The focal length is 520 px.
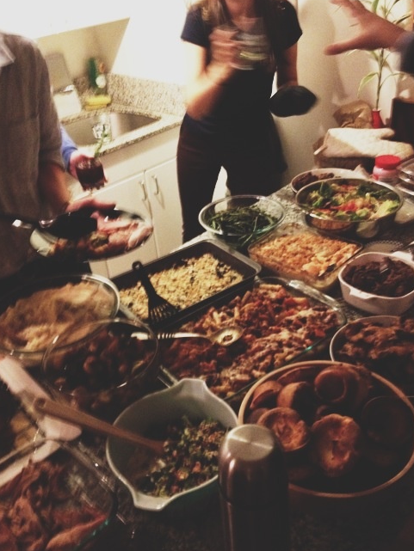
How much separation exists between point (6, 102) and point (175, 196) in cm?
182

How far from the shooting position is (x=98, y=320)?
121 centimetres

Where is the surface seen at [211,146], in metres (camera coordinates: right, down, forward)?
(0.02, -0.62, 2.49)

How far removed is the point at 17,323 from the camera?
4.20 feet

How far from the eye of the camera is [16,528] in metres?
0.81

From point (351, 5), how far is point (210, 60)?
687mm

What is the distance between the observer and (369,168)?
7.92 feet

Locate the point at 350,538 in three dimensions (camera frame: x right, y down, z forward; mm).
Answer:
(232, 424, 831)

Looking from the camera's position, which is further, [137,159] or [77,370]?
[137,159]

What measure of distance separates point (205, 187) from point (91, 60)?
1751 millimetres

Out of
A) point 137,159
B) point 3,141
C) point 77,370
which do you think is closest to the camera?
point 77,370

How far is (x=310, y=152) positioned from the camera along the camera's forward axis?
326 centimetres

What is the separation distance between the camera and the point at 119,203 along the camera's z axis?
3.09 meters

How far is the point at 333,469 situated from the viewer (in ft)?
2.67

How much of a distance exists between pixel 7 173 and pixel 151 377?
0.99 meters

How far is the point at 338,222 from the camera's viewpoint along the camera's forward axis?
1689 mm

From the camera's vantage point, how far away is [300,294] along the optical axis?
1387 mm

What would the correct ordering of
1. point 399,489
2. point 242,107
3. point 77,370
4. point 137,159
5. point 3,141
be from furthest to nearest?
point 137,159 > point 242,107 > point 3,141 > point 77,370 > point 399,489

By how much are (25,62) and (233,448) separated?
1.47 metres

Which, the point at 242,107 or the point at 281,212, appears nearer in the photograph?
the point at 281,212

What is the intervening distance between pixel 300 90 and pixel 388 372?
1508 mm

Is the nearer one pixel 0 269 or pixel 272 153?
pixel 0 269

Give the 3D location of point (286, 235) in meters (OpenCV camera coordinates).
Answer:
(0.26, -0.13, 1.72)
